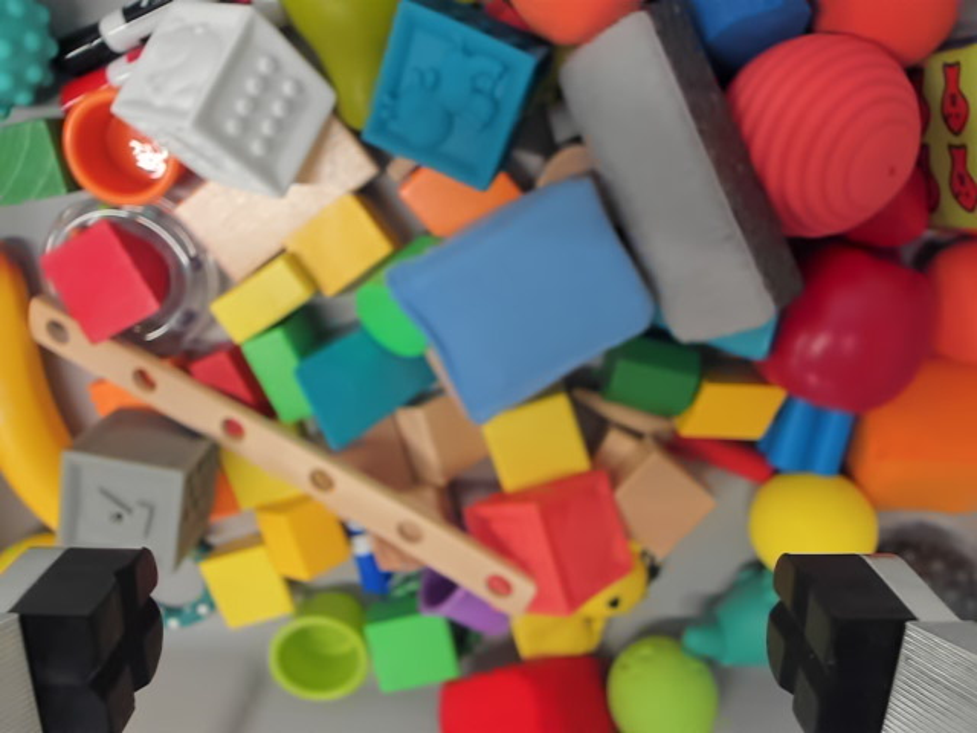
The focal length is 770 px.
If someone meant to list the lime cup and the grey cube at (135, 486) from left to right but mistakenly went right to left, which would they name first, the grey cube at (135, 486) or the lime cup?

the lime cup

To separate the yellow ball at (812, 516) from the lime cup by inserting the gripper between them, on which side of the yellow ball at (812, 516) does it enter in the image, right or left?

left

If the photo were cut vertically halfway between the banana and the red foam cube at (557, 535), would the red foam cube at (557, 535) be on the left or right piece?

right

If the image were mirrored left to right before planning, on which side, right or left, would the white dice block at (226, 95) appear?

right

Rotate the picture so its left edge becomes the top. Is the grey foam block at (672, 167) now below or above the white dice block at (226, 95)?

below

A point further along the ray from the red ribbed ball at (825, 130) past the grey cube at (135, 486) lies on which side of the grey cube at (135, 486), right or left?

left

